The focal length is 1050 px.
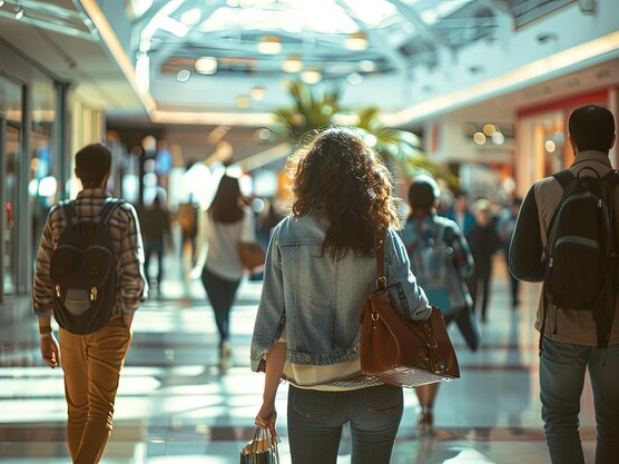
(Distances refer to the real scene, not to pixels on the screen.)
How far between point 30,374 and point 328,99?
12.9m

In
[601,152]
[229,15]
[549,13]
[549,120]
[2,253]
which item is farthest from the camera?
[229,15]

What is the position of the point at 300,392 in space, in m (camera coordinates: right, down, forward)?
(-0.03, 0.52, 3.39)

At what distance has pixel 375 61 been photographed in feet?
106

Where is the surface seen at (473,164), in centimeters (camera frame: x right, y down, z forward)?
(551, -228, 3513)

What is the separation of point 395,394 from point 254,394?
15.3ft

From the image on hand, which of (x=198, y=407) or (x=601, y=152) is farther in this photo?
(x=198, y=407)

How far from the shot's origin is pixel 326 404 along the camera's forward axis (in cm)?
336

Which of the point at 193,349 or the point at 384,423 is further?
the point at 193,349

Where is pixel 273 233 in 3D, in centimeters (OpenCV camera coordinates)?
(-12, 0, 339)

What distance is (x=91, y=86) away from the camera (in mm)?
16765

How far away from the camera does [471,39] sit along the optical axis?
2275 centimetres

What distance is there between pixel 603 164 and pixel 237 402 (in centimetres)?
409

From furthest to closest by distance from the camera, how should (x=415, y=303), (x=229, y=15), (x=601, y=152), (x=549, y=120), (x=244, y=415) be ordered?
(x=229, y=15) → (x=549, y=120) → (x=244, y=415) → (x=601, y=152) → (x=415, y=303)

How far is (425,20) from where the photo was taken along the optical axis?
23.5m

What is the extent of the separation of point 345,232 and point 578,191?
4.25 feet

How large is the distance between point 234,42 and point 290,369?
28.1 meters

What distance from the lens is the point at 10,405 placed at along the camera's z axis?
7431 millimetres

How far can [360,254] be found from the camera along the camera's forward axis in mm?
3331

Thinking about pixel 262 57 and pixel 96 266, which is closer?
pixel 96 266

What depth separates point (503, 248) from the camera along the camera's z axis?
1628 centimetres

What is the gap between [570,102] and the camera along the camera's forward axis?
20.8m

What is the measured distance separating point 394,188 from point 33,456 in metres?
3.09
